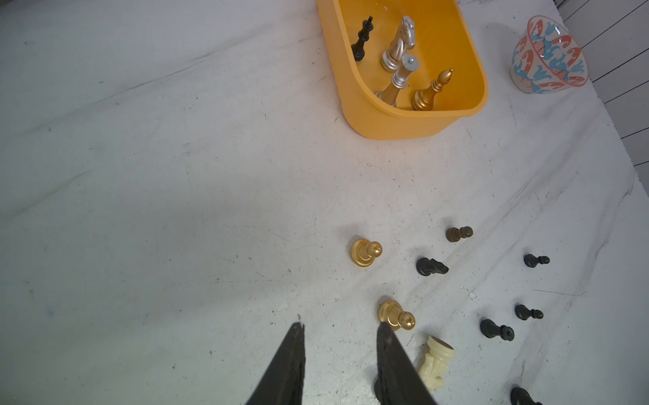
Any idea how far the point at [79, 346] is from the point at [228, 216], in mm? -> about 120 millimetres
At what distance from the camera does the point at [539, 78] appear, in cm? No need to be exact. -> about 33 centimetres
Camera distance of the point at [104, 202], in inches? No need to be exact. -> about 7 inches
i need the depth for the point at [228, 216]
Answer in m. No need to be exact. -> about 0.20 metres
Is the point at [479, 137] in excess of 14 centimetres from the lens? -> yes
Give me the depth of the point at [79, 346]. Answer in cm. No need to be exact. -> about 15 centimetres
